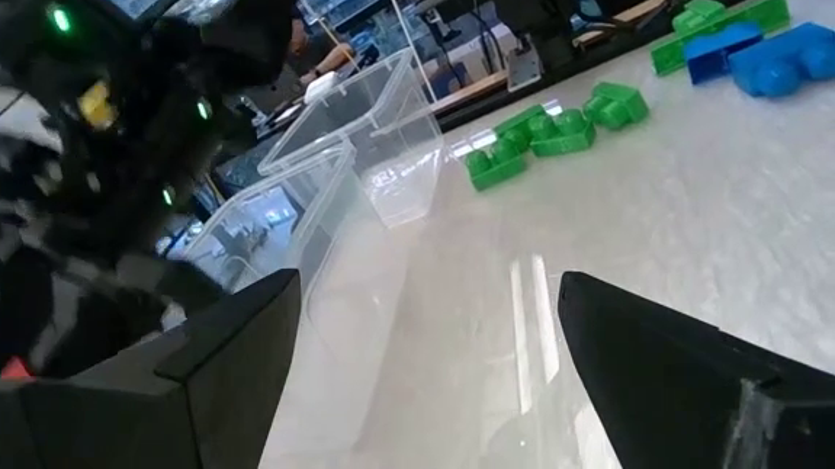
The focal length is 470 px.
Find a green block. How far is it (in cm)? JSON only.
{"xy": [616, 106], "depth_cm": 48.3}
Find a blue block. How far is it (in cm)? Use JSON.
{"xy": [795, 57], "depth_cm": 38.5}
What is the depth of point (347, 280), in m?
0.400
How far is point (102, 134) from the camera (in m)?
0.247
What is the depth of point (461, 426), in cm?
31.5
